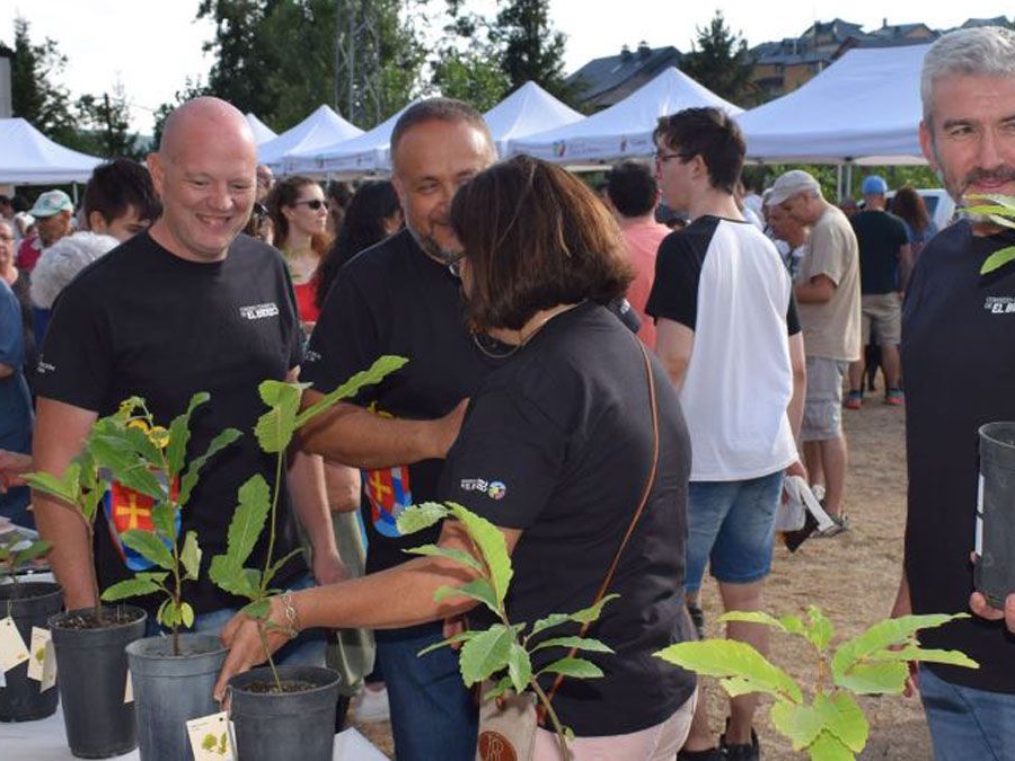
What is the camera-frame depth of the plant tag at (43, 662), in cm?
208.6
